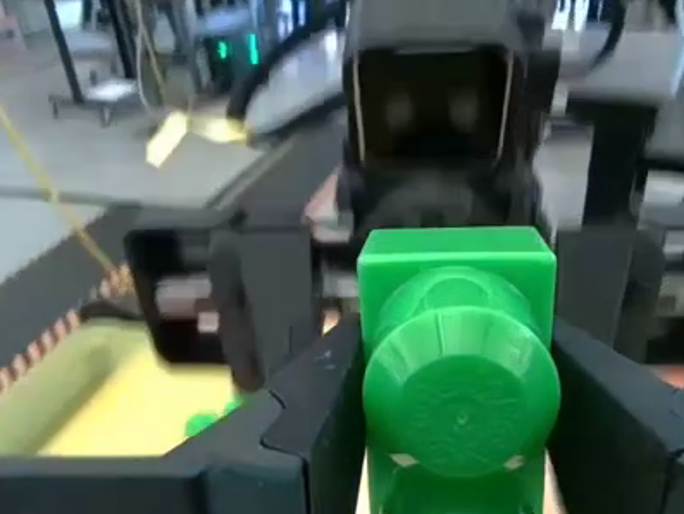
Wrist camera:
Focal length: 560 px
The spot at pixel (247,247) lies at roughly 157 millimeters from the camera.
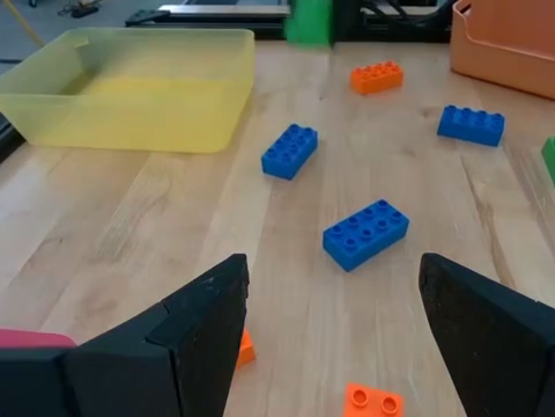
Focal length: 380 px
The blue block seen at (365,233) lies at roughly 287 millimeters from the camera.
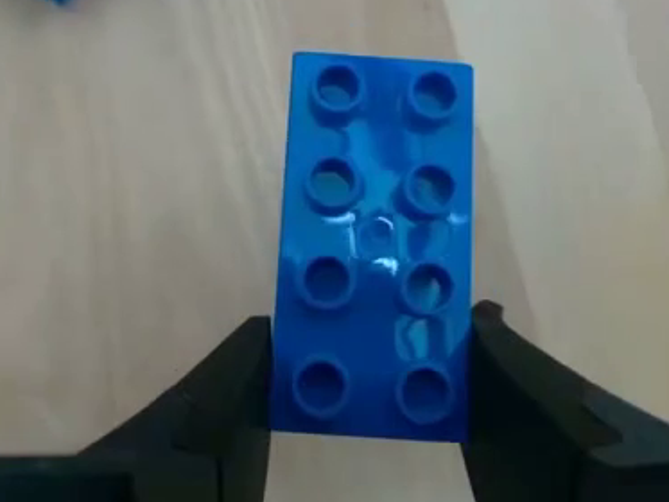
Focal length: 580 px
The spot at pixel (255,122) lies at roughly 141 millimeters from the camera.
